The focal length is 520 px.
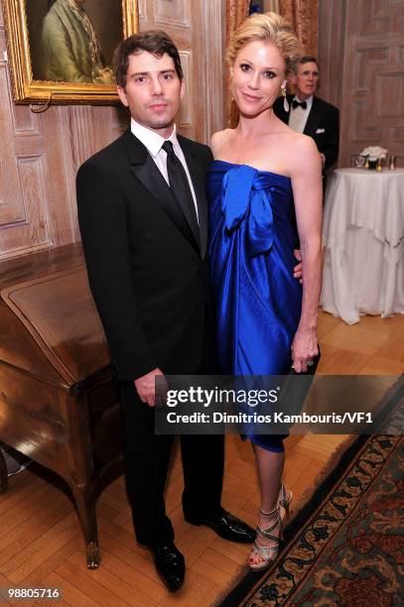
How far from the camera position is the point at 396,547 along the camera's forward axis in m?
2.19

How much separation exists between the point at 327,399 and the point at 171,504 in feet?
4.52

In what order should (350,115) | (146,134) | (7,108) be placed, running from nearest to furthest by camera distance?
(146,134), (7,108), (350,115)

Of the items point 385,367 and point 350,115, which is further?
point 350,115

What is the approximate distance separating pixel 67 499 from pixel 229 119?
270 centimetres

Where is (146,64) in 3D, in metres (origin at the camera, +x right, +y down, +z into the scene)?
(-0.17, -0.74, 1.63)

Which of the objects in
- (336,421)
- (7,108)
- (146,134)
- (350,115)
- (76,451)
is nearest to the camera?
(146,134)

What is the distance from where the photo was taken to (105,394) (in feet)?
6.81

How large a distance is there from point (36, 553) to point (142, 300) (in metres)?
1.33

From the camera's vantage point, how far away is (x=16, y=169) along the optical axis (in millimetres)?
2510

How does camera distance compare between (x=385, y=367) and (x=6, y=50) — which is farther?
(x=385, y=367)

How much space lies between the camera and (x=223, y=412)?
7.31 feet

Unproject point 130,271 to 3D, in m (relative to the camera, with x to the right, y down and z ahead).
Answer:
(-0.22, -0.10, 1.63)

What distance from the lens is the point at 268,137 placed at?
1804 millimetres

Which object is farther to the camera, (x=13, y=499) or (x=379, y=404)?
(x=379, y=404)

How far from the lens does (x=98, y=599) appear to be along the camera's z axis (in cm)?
203

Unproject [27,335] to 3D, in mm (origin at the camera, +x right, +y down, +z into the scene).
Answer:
(-656, 121, 1958)

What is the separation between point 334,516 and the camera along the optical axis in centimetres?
239

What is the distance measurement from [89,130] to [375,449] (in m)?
2.36

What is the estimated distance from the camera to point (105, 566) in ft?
7.18

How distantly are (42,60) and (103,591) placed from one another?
237 centimetres

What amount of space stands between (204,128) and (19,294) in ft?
6.93

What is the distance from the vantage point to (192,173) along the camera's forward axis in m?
1.81
